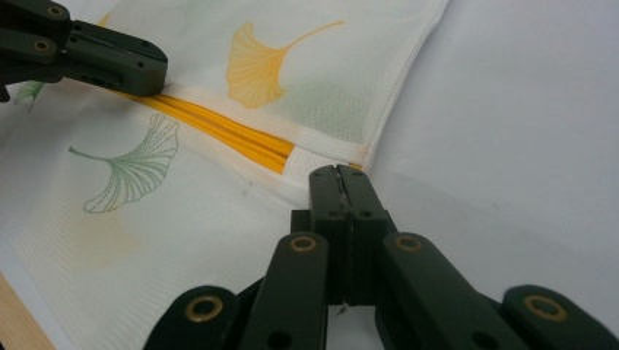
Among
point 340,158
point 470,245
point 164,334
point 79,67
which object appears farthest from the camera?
point 79,67

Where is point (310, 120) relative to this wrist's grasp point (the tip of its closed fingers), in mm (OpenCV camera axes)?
(-8, -28, 15)

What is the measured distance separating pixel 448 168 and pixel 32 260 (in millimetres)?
190

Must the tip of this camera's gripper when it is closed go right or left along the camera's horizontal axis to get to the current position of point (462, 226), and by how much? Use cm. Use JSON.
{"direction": "right", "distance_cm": 3.8}

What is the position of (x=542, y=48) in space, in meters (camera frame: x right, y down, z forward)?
(0.084, -0.046, 0.114)

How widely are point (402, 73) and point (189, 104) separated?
100 millimetres

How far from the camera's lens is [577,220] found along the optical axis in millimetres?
90

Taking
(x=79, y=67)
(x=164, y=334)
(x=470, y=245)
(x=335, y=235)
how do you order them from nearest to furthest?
(x=164, y=334) < (x=335, y=235) < (x=470, y=245) < (x=79, y=67)

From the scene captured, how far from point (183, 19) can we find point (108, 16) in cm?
7.1

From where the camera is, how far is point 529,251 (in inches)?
3.55

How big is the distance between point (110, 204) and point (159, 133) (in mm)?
40

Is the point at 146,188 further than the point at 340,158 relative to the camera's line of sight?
Yes

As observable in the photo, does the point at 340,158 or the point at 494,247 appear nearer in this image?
the point at 494,247

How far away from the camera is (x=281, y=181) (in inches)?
4.70

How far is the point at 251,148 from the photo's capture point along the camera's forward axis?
130 mm

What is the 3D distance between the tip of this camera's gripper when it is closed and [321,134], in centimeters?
2.5

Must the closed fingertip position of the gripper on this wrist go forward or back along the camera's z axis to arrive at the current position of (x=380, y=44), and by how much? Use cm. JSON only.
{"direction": "forward", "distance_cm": 2.3}

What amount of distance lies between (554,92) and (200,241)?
0.136m

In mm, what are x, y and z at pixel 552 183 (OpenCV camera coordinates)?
(74, 3, 96)

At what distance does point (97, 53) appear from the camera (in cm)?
13.7

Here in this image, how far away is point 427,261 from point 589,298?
5.6 cm

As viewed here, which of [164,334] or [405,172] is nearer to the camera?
[164,334]

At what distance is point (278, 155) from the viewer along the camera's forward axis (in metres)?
0.125

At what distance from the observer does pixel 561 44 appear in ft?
0.369

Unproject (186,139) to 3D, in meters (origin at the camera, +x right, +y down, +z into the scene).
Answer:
(-0.056, -0.016, 0.144)

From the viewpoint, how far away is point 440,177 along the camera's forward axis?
0.106 m

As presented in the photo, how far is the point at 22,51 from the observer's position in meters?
0.124
